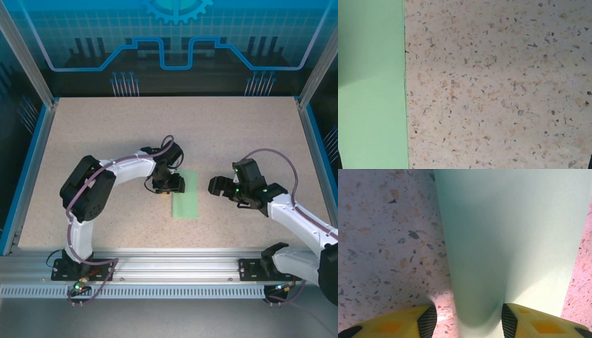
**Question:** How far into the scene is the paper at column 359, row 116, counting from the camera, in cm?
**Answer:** ~22 cm

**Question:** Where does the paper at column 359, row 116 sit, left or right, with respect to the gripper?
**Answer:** Left

